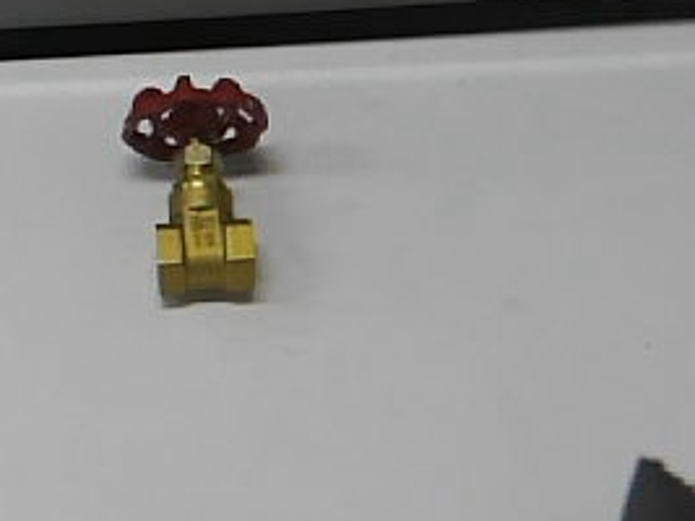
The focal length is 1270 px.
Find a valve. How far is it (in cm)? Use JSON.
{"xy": [199, 196], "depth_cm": 43.4}
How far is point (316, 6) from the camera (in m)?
0.514
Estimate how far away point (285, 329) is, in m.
0.435
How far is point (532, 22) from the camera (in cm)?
52.3
